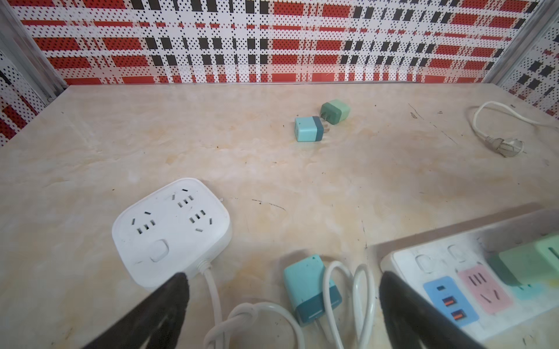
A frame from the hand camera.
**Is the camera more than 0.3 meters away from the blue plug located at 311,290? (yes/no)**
no

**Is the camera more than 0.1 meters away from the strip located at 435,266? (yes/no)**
yes

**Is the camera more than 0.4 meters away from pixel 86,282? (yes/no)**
no

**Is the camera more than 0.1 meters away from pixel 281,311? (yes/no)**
yes

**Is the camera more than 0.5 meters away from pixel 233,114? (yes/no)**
no

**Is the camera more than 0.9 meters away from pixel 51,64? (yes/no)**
no

